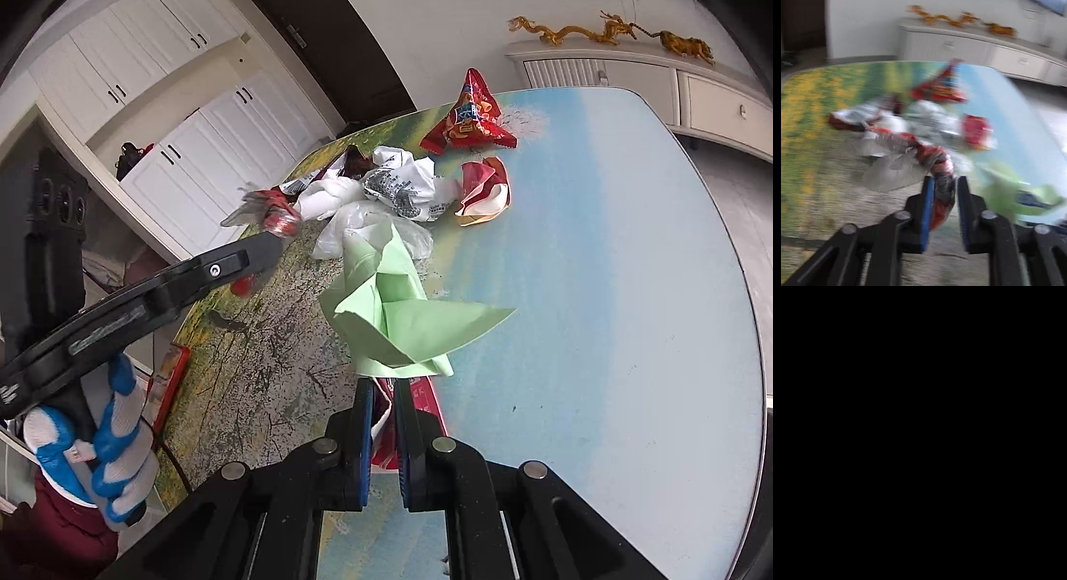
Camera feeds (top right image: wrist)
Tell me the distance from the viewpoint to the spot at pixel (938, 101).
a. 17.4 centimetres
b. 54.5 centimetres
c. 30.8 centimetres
c
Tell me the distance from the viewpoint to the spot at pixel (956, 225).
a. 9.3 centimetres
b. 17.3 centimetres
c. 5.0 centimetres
b
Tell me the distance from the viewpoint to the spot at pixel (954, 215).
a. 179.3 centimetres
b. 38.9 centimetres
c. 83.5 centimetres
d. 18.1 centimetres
d
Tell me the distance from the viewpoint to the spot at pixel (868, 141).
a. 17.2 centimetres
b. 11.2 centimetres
a
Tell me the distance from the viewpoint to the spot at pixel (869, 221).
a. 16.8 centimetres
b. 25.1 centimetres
a
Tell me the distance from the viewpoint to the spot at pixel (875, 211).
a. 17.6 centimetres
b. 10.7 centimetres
a
